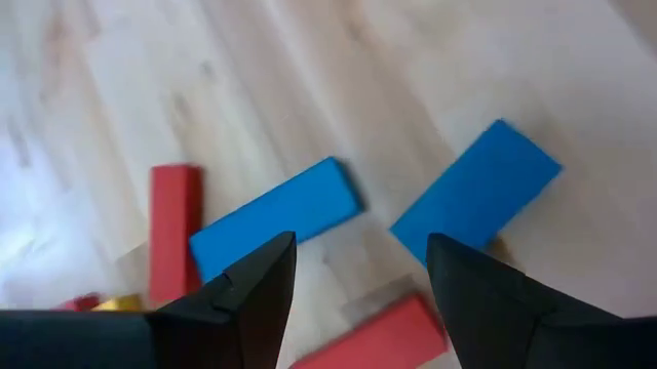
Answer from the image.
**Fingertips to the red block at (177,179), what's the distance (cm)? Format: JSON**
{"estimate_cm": 12.3}

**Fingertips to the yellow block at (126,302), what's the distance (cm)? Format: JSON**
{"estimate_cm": 16.4}

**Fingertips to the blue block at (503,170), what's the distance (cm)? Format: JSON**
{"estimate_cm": 6.0}

